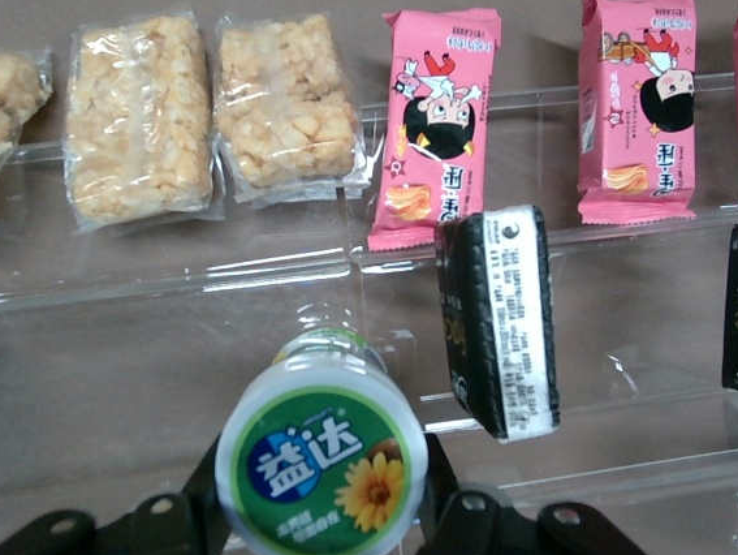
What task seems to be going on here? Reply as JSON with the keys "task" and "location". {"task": "picking or placing a round container with a gripper", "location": "clear plastic rack of packaged snacks"}
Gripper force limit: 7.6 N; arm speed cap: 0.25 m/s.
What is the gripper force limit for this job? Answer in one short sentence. The gripper force limit is 7.6 N.
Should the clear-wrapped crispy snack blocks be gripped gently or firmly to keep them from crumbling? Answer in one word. Gently
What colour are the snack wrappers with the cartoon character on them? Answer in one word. Pink
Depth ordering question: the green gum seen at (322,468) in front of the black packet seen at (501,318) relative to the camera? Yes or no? yes
